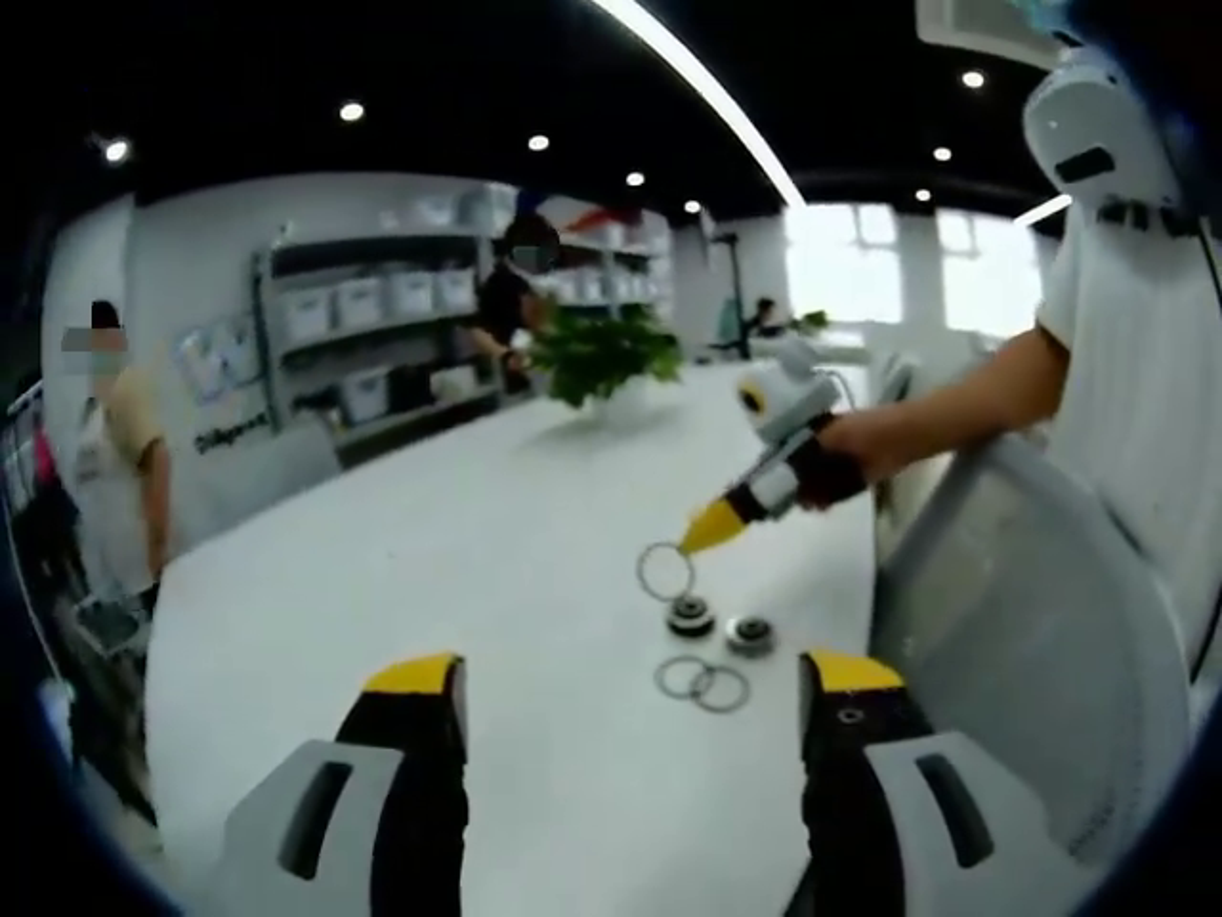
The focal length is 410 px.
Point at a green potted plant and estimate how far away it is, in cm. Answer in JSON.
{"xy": [596, 358], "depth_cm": 88.9}
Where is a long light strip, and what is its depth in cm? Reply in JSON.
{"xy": [749, 134], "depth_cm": 233.4}
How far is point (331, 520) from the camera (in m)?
0.654
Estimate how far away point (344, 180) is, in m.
1.832
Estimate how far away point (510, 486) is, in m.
0.728
